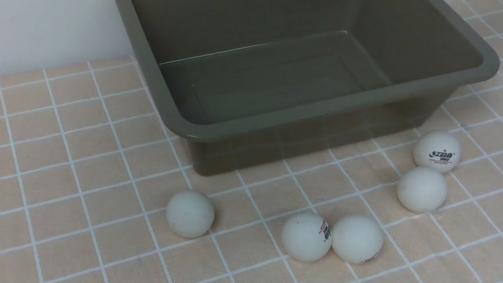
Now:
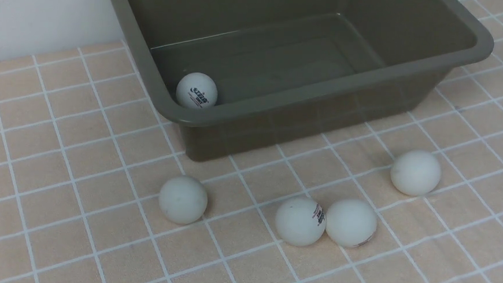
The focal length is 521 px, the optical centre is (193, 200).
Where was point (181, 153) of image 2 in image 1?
[188, 167]
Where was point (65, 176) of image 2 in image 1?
[73, 189]
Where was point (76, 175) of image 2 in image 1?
[84, 188]
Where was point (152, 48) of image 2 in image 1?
[161, 64]
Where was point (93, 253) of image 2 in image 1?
[100, 266]
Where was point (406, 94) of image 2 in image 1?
[413, 112]
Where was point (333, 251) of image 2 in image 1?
[339, 267]
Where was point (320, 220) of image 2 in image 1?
[326, 235]
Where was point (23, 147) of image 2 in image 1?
[33, 160]
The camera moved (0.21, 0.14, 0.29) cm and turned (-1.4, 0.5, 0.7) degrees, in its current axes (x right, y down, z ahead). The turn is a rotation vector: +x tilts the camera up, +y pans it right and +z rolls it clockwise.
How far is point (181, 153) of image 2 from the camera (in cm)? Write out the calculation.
Match in image 1: (188, 167)
Lens distortion: small
Corrected for the turn = (188, 167) rotated by (1.4, -0.5, -0.7) degrees = (183, 154)
Shift in x = 183 - 181 = 2 px, too small to triangulate
Estimated depth ~ 48.5 cm
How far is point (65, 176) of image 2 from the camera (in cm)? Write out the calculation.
Match in image 1: (73, 189)
Lens distortion: small
Corrected for the turn = (73, 189) rotated by (1.4, -0.5, -0.7) degrees = (68, 178)
Shift in x = 68 - 65 = 3 px, too small to triangulate
Estimated depth ~ 46.4 cm
